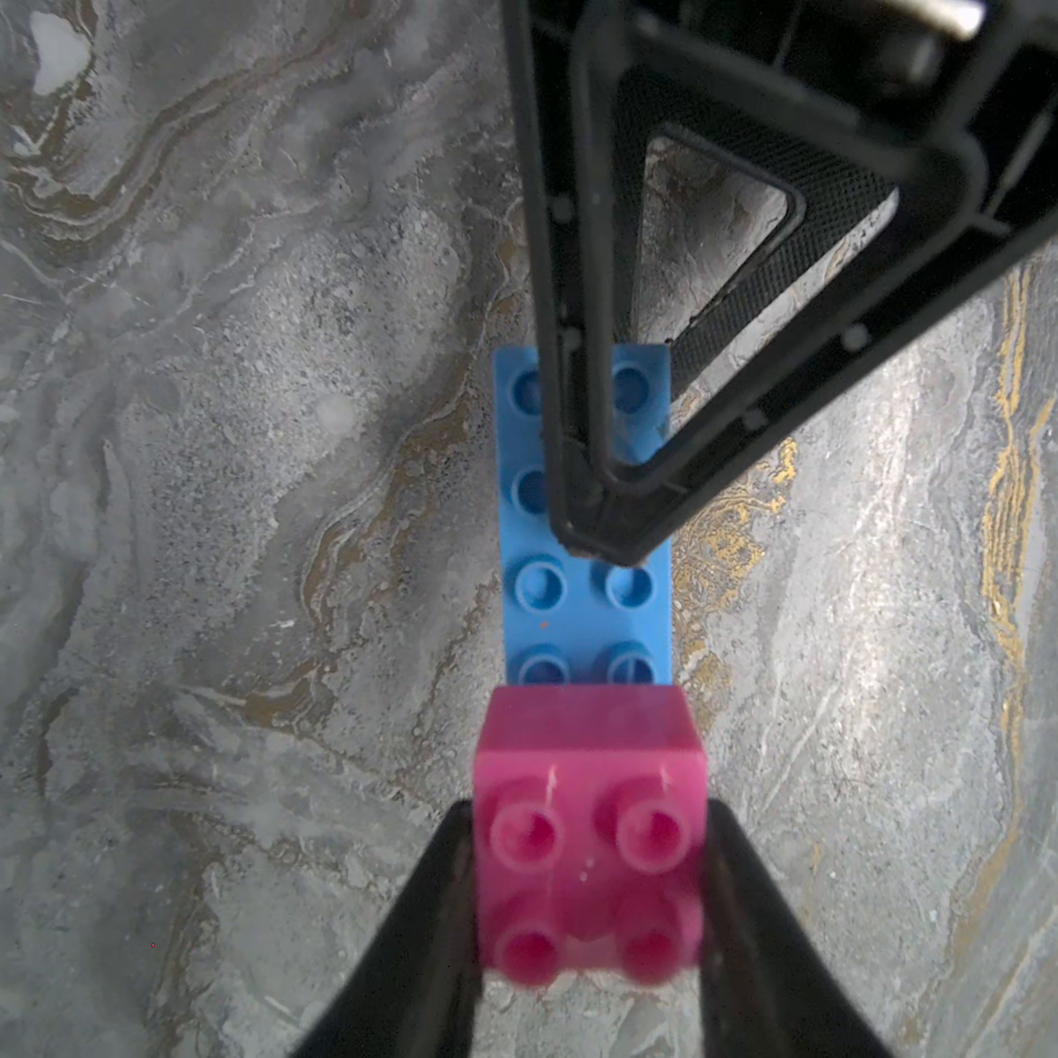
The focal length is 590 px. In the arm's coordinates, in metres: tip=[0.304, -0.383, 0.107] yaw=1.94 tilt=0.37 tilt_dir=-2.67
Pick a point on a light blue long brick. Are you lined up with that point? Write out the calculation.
Light blue long brick: at (584, 597)
Where the gripper would land: (595, 836)
Error right in the picture ≈ -0.002 m
Error up in the picture ≈ 0.033 m
Picture right, in the arm's axes = (cos(yaw), sin(yaw)) = (cos(1.94), sin(1.94)) = (-0.361, 0.933)
Picture up, in the arm's axes = (-sin(yaw), cos(yaw)) = (-0.933, -0.361)
Move = error right · picture right + error up · picture up = -0.002 · (-0.361, 0.933) + 0.033 · (-0.933, -0.361) = (-0.030, -0.014) m
New position = tip + move = (0.304, -0.383) + (-0.030, -0.014) = (0.274, -0.397) m
Length of the move = √((-0.030)² + (-0.014)²) = 0.033 m
Lined up (within 0.02 m)? 0.033 ≥ 0.02, so no
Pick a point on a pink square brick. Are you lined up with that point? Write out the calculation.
Pink square brick: at (584, 778)
Where the gripper would land: (595, 836)
Error right in the picture ≈ -0.001 m
Error up in the picture ≈ 0.019 m
Picture right, in the arm's axes = (cos(yaw), sin(yaw)) = (cos(1.94), sin(1.94)) = (-0.361, 0.933)
Picture up, in the arm's axes = (-sin(yaw), cos(yaw)) = (-0.933, -0.361)
Move = error right · picture right + error up · picture up = -0.001 · (-0.361, 0.933) + 0.019 · (-0.933, -0.361) = (-0.017, -0.008) m
New position = tip + move = (0.304, -0.383) + (-0.017, -0.008) = (0.287, -0.391) m
Length of the move = √((-0.017)² + (-0.008)²) = 0.019 m
Lined up (within 0.02 m)? 0.019 < 0.02, so yes
